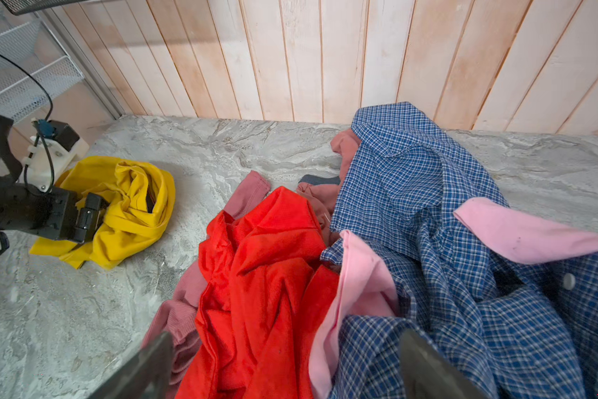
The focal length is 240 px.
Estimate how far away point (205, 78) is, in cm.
55.2
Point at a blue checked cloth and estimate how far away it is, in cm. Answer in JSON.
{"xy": [539, 341], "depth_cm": 16.6}
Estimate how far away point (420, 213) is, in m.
0.272
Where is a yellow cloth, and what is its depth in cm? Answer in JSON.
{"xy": [118, 179], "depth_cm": 36.3}
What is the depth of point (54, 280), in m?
0.388
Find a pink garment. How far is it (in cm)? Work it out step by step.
Pixel: (529, 240)
Opposite edges: (538, 263), (551, 221)
Size in the image = √((551 - 538)² + (263 - 221)²) = 44 px
Actual size ≈ 3.6 cm
Depth = focal length · actual size / size in the image = 240 · 3.6 / 44 = 19.6 cm
